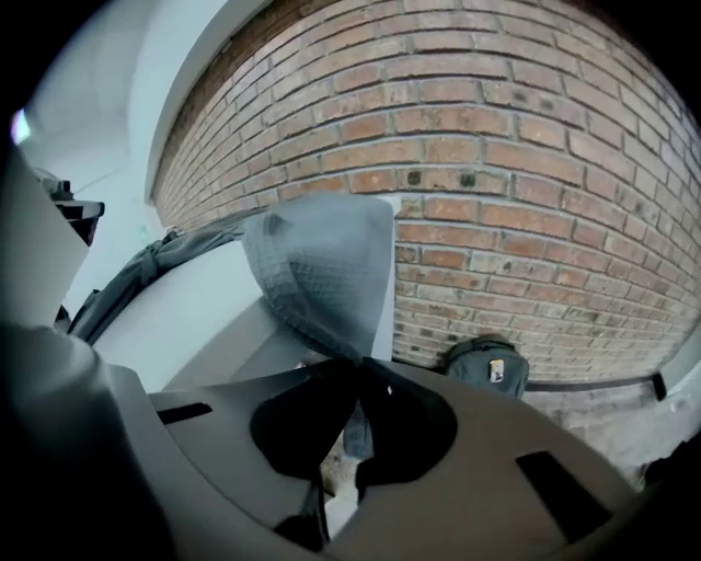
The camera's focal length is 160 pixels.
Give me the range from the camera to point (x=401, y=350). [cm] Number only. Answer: 65.0
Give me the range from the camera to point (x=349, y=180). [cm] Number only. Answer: 36.0
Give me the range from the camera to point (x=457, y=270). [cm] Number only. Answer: 37.7
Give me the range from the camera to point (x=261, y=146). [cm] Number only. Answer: 38.1
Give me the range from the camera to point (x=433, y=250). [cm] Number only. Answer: 37.6
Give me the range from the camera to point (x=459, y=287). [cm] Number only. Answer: 39.9
